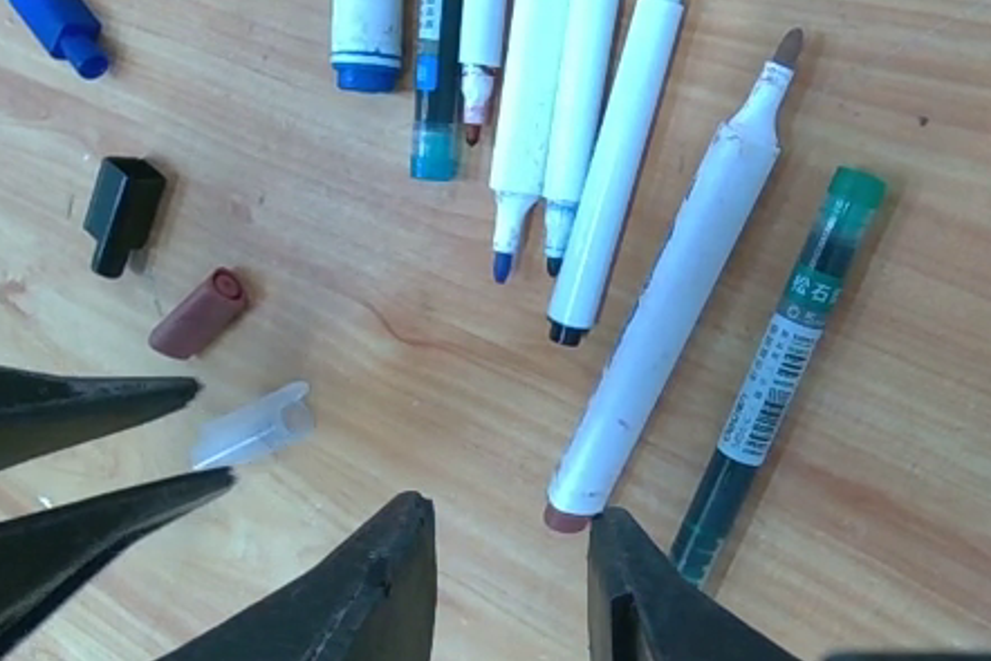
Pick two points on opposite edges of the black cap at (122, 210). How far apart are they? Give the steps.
Actual size ≈ 3.4 cm
Opposite edges: (102, 273), (138, 160)
Size in the image = √((138 - 102)² + (273 - 160)²) = 119 px
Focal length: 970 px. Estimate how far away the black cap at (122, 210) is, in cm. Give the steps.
Distance = focal length × actual size / size in the image = 970 × 3.4 / 119 = 27.7 cm
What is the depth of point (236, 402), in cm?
26.9
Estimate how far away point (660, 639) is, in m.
0.089
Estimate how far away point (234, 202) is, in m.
0.255
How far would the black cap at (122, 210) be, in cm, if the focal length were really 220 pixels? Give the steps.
Distance = focal length × actual size / size in the image = 220 × 3.4 / 119 = 6.3 cm
